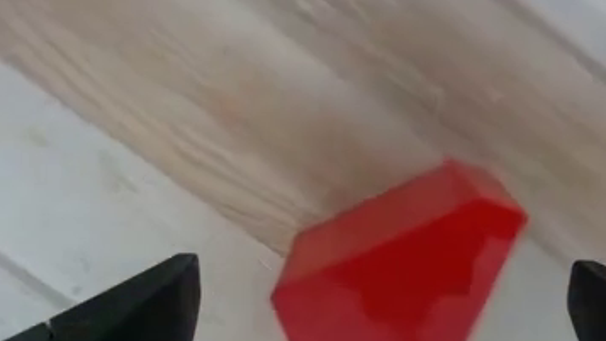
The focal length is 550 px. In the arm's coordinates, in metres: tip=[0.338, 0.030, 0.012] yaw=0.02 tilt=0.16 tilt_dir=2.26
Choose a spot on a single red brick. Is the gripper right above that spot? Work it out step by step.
Single red brick: pixel (401, 299)
Spot straight below the gripper: (387, 278)
Offset right in the image: about 0.002 m
Offset up in the image: about 0.001 m
Image right, in the arm's axes = (cos(yaw), sin(yaw)) = (cos(0.02), sin(0.02)) = (1.000, 0.020)
Image up, in the arm's axes = (-sin(yaw), cos(yaw)) = (-0.020, 1.000)
Move = offset right * image right + offset up * image up = 0.002 * (1.000, 0.020) + 0.001 * (-0.020, 1.000) = (0.002, 0.001) m
Goal = tip + move = (0.338, 0.030) + (0.002, 0.001) = (0.340, 0.031) m
Length of the move = sqrt(0.002^2 + 0.001^2) = 0.002 m
Lined up (within 0.02 m)? 0.002 < 0.02, so yes
